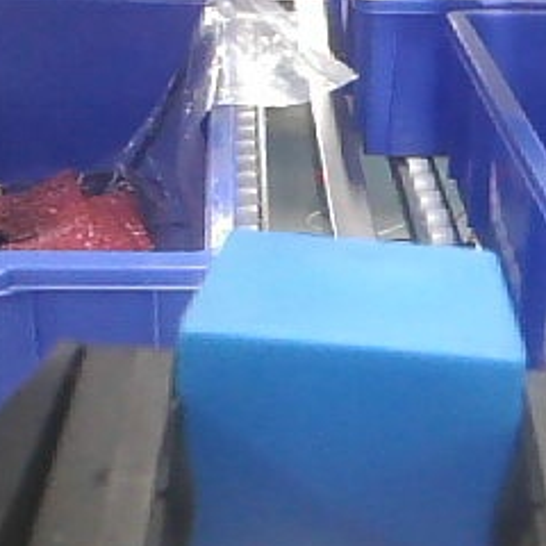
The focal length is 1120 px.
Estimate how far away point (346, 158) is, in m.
1.047
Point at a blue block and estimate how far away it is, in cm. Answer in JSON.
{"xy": [351, 374], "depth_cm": 10.4}
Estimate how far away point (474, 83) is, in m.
0.876
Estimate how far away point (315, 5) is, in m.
1.557
